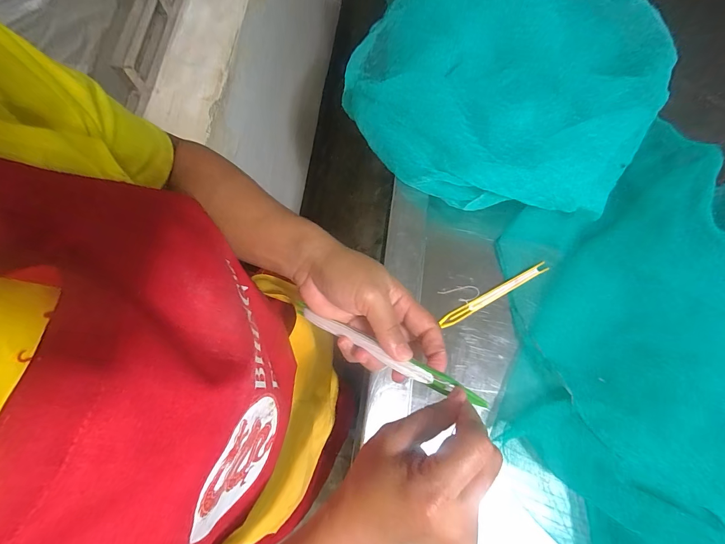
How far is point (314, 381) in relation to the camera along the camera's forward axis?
0.398 meters

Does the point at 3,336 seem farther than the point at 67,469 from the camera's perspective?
Yes

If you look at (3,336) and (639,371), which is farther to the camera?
(639,371)

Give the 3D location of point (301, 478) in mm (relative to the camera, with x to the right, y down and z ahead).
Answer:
(-70, 237, 396)

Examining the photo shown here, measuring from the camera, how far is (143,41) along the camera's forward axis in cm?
61.2

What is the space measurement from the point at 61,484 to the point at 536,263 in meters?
0.505

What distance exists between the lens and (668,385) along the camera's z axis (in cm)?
39.7

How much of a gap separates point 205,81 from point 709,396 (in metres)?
0.830

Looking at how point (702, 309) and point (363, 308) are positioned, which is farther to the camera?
point (702, 309)

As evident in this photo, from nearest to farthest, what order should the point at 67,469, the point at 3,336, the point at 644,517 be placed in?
the point at 67,469 → the point at 3,336 → the point at 644,517

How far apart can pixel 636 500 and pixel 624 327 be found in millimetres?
189

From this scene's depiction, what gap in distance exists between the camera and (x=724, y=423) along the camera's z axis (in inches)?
14.84

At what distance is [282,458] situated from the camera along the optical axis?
345 mm

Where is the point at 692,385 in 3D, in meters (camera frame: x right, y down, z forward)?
(0.375, 0.129, 0.393)

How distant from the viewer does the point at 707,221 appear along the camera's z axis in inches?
17.22

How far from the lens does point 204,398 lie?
0.172m

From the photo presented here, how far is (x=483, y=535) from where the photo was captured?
15.71 inches

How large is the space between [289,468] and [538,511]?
0.296m

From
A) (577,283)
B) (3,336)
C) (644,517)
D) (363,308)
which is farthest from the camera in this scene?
(577,283)

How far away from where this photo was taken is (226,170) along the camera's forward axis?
33.8cm

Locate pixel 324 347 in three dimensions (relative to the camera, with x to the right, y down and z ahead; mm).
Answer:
(-46, 91, 417)

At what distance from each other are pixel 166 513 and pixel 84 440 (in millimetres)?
70

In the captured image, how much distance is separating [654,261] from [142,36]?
87.9 cm
